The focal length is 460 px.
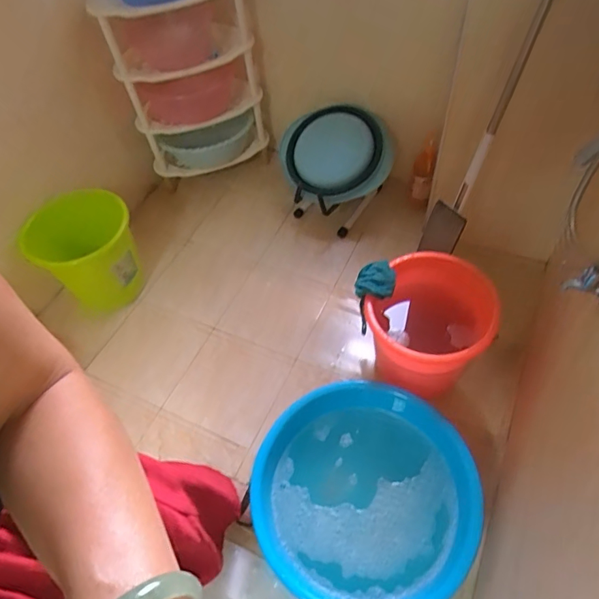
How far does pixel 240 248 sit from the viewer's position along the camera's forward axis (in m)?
1.678

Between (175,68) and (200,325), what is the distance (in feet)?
2.669

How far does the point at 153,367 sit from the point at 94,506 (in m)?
1.241

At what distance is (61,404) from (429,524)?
95.7 centimetres

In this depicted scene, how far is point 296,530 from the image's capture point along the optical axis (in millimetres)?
1040

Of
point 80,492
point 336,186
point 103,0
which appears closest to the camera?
point 80,492

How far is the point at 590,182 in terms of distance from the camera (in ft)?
2.608

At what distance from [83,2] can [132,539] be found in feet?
5.088

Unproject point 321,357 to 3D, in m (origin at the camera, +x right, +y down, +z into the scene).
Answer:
(0.075, 0.200, 1.574)

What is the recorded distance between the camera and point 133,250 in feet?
4.788

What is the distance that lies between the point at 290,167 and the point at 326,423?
3.205ft

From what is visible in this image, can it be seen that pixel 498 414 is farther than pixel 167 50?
No

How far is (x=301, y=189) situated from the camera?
5.187 ft

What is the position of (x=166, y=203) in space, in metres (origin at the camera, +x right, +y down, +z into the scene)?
(-0.505, -0.363, 1.745)

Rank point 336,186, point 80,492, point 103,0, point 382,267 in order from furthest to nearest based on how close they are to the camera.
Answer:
1. point 336,186
2. point 103,0
3. point 382,267
4. point 80,492

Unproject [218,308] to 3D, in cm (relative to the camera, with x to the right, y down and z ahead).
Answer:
(-27.1, 3.0, 154.3)

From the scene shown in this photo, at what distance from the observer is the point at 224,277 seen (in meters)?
1.617

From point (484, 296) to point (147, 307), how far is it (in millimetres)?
1058

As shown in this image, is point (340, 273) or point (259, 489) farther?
point (340, 273)

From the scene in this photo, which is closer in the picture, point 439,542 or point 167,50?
point 439,542

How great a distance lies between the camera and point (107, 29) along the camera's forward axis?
1341 mm

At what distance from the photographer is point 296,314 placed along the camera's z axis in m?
1.507

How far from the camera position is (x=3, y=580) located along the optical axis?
1.299 ft
